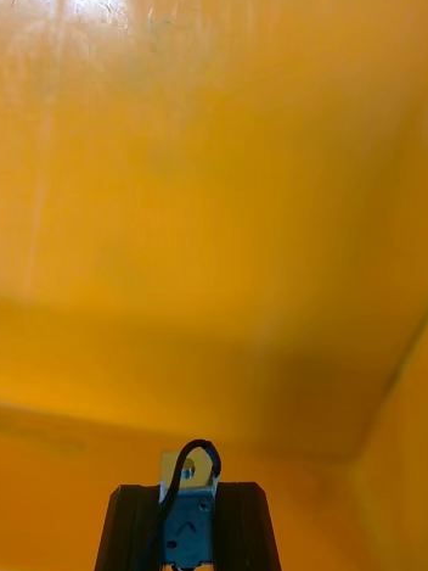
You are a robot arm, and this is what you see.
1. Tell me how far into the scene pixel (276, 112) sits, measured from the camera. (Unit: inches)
6.0 in
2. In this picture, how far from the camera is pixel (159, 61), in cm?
14.3 cm
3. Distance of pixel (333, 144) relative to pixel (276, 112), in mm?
22 mm
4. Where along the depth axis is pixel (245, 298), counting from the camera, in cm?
18.2 cm
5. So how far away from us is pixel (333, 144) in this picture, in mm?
157 mm
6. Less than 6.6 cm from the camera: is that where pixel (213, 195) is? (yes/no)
no
